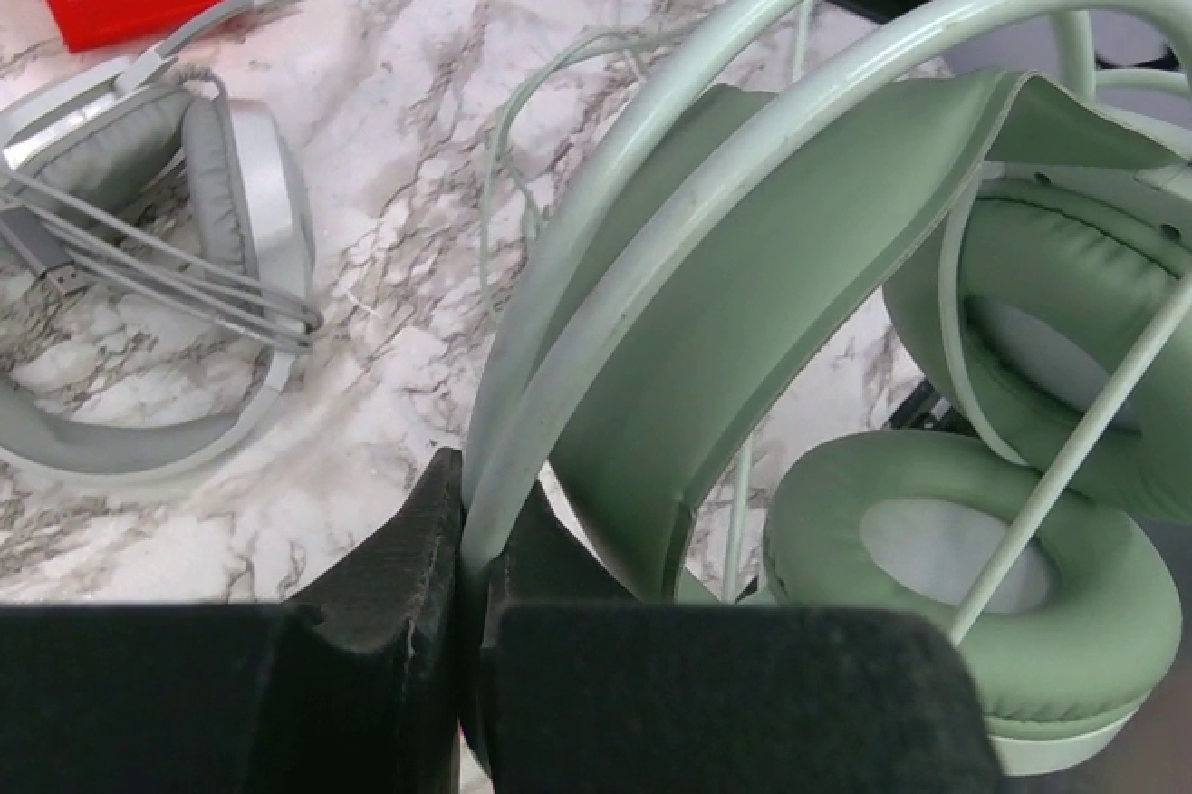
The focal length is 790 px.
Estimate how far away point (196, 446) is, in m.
0.383
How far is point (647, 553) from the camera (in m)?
0.111
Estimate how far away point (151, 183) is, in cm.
38.5
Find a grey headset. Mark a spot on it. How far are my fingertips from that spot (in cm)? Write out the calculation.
Where the fingertips would meet: at (487, 467), depth: about 14.9 cm
Grey headset: at (29, 196), depth: about 34.1 cm
Forward = object depth - fingertip depth = 34.1 - 14.9 = 19.2 cm
Right of the fingertips: about -21.1 cm
Down from the fingertips: about -9.4 cm
Total distance = sqrt(forward^2 + right^2 + down^2) = sqrt(19.2^2 + (-21.1)^2 + (-9.4)^2) = 30.0 cm
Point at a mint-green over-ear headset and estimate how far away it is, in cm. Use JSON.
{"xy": [1044, 214], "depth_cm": 16.8}
